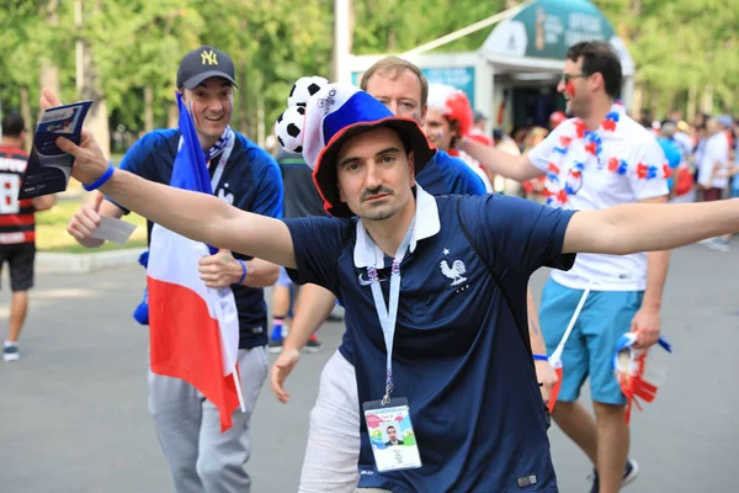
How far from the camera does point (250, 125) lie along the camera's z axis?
40.9m

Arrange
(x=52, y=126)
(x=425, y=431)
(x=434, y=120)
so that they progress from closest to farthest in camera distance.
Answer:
1. (x=52, y=126)
2. (x=425, y=431)
3. (x=434, y=120)

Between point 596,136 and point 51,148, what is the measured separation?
309 cm

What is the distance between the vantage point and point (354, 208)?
276cm

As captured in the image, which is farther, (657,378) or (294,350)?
(657,378)

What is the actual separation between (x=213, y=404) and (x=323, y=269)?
1419mm

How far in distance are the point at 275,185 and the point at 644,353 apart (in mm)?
1838

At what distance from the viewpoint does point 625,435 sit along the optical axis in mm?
4688

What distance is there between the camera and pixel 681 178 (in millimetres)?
9406

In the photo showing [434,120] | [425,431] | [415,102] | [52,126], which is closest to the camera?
[52,126]

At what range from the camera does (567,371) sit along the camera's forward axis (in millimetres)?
4855

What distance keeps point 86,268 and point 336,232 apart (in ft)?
35.0

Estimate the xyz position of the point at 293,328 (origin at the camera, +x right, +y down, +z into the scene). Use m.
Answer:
(-0.29, 0.32, 3.91)

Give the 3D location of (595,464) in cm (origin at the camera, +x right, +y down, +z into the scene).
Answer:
(111, 107, 494)

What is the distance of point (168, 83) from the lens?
24.8m

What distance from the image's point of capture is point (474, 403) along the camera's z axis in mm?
2701

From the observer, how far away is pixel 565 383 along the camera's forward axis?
4.84 metres

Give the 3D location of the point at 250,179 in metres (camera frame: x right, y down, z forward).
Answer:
(-0.50, -0.28, 4.24)

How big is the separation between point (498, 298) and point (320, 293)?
128 centimetres

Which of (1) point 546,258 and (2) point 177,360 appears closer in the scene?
(1) point 546,258

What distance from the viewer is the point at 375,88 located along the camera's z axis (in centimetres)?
377

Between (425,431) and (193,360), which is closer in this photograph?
(425,431)

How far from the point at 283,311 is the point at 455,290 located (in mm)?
6362
